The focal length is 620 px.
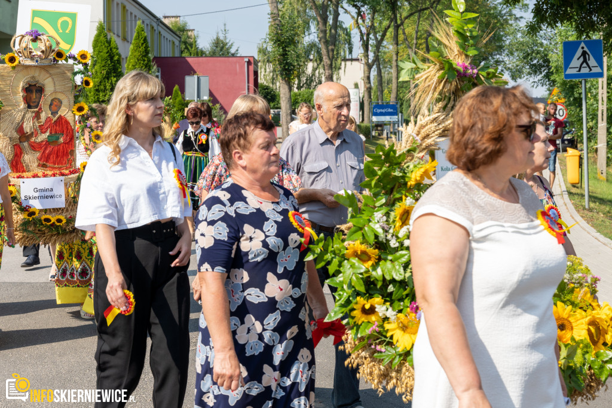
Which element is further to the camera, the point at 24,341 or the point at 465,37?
the point at 24,341

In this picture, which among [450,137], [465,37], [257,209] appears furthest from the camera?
[465,37]

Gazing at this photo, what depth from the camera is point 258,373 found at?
8.29ft

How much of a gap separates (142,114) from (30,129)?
332 centimetres

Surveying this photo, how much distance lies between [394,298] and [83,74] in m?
4.65

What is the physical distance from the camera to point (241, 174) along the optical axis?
2.69m

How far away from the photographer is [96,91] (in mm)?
24375

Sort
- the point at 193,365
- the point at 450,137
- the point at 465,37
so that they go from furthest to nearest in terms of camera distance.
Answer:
the point at 193,365 → the point at 465,37 → the point at 450,137

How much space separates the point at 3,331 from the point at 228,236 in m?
4.18

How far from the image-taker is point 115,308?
317 cm

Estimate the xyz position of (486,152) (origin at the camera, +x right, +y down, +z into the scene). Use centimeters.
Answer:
(56, -16, 192)

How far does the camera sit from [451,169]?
3727mm

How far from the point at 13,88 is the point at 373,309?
489 cm

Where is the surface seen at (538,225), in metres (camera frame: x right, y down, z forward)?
(0.76, 0.07, 2.01)

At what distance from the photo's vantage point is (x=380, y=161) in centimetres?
283

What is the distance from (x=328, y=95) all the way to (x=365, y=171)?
147cm

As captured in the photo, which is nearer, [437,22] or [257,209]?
[257,209]

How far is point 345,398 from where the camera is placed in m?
3.81

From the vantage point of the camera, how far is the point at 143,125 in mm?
3393

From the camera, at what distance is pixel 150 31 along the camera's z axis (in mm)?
48094

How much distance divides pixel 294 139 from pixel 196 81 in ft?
34.0

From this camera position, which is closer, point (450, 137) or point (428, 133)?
point (450, 137)

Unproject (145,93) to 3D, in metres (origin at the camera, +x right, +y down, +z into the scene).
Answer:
(-0.88, -0.60, 3.37)
